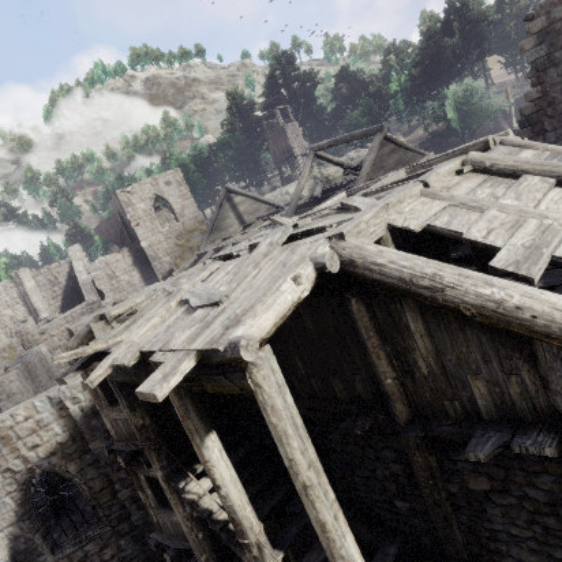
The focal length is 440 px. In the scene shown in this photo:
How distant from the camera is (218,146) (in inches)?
2543

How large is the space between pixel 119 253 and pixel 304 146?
2973 centimetres

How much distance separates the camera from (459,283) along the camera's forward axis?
17.9ft

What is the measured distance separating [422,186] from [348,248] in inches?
104

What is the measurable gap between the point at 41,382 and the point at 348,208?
24958 millimetres

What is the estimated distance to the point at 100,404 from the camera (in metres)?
10.2

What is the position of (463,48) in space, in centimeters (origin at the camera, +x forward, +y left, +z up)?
(5664, -2236, 2850)

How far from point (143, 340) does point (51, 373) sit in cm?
2812

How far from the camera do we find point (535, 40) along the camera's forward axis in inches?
627

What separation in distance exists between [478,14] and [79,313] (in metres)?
57.1

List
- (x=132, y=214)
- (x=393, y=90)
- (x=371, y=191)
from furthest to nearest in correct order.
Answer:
(x=393, y=90) > (x=132, y=214) > (x=371, y=191)

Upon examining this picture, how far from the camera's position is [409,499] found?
7562 mm

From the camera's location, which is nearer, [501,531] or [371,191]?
[501,531]

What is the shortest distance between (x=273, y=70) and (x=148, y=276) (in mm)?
36461

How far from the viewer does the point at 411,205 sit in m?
7.58

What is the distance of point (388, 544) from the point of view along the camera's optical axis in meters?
8.07

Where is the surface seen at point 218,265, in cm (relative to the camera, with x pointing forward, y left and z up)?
(827, 119, 27)

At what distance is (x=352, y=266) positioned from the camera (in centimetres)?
622

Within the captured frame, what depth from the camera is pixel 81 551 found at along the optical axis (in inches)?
549

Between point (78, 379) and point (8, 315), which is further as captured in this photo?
point (8, 315)

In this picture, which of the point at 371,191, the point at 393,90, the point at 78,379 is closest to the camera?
the point at 371,191

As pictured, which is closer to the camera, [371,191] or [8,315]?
[371,191]

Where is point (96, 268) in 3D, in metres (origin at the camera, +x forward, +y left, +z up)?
(37.15, 15.91, 1.02)
